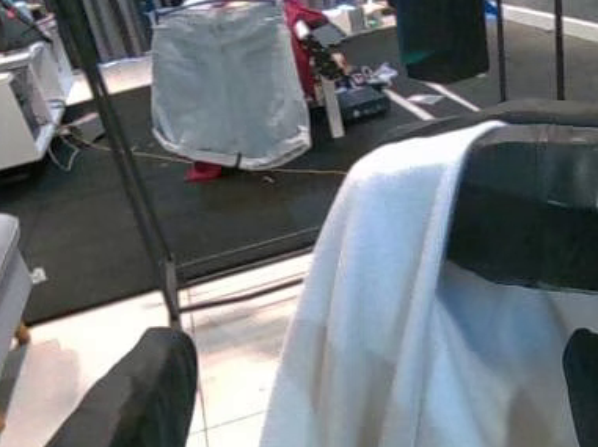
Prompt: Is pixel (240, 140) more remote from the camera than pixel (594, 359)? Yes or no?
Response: Yes

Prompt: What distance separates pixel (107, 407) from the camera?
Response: Around 0.08 m

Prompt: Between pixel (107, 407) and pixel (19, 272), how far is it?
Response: Around 1.39 m

